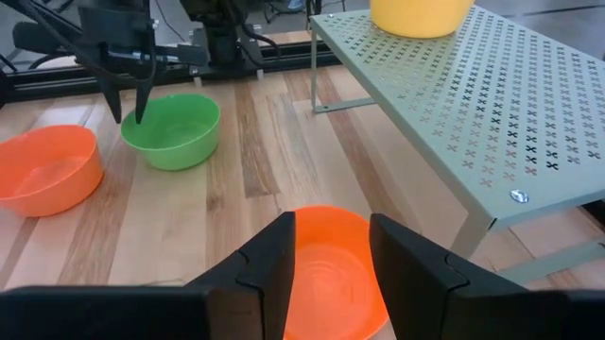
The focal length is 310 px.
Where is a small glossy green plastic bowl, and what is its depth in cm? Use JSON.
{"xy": [173, 137], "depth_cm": 42.5}
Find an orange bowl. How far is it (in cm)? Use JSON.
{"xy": [51, 169], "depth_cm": 37.8}
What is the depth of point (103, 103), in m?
0.50
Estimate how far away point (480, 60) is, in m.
0.28
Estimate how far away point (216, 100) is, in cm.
49.5
